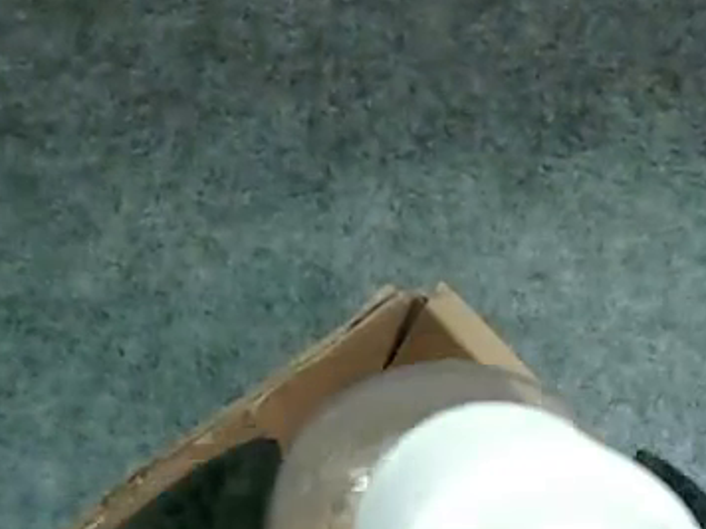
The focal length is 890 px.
Operator: Tell me the distance between the camera and the surface at x=36, y=234. (in m)
Robot: 0.192 m.
Operator: Tell me the distance between the camera and the surface at x=522, y=337. (in m)
Robot: 0.194 m.
Operator: Tell me the distance between the camera and the surface at x=506, y=333. (in m)
Robot: 0.194 m.
Operator: Tell me the distance between the camera and the surface at x=459, y=341. (in m)
Robot: 0.149 m.
Operator: Tell me the distance between the camera and the surface at x=235, y=278. (in m)
Robot: 0.193 m.
Operator: Tell me the distance between the camera and the surface at x=217, y=268. (in m)
Robot: 0.193 m.
Operator: is the surface at x=270, y=70 closer than 0.1 m to the camera
Robot: Nope.
